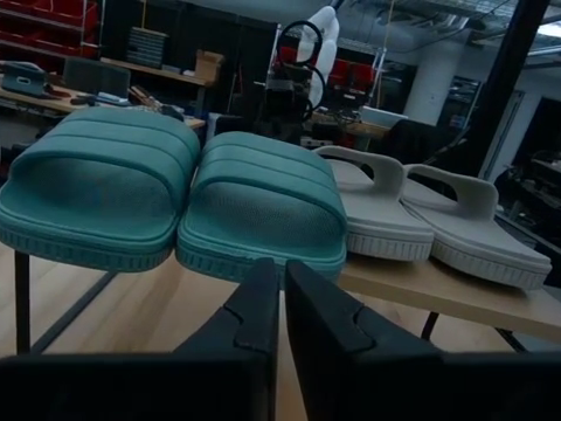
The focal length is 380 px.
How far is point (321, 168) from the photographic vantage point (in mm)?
276

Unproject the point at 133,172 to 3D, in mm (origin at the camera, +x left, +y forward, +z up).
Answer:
(84, 209, 22)

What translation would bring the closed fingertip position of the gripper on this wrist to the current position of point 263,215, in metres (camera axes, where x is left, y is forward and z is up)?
(0.010, 0.107, 0.017)

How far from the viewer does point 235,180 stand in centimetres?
21.9

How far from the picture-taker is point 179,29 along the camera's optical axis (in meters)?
4.175

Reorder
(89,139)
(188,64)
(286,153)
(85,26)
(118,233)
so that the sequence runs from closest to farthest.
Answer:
(118,233)
(89,139)
(286,153)
(85,26)
(188,64)

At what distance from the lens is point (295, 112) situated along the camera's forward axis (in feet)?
1.930

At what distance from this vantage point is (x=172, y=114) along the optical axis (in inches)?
83.39

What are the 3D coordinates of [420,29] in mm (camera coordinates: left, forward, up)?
(-1533, 4329, 1999)

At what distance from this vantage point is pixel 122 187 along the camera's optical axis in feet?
0.677

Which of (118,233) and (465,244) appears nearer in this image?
(118,233)

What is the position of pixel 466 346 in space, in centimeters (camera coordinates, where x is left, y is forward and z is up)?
(-23.6, 49.9, -17.4)

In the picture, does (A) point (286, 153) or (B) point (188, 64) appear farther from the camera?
(B) point (188, 64)

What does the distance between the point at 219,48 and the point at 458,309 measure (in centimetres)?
452.1

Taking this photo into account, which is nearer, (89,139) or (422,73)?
(89,139)

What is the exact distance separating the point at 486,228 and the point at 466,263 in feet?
0.261

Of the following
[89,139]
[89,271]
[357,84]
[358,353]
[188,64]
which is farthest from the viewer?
[188,64]

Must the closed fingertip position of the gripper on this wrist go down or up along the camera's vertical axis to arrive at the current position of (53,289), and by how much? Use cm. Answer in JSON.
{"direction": "down", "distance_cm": 6.5}

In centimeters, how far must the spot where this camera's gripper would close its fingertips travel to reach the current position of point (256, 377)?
7.4

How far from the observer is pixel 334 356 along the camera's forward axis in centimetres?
6.5

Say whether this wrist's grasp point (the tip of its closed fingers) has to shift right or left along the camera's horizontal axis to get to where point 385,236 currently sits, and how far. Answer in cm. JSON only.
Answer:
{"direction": "right", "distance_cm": 7.0}

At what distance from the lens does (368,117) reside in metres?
2.499

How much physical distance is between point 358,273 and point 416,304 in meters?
0.045

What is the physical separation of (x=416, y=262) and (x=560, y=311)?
0.346 feet

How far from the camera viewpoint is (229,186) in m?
0.216

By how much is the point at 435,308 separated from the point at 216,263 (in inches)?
6.55

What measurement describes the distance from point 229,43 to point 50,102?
2782 mm
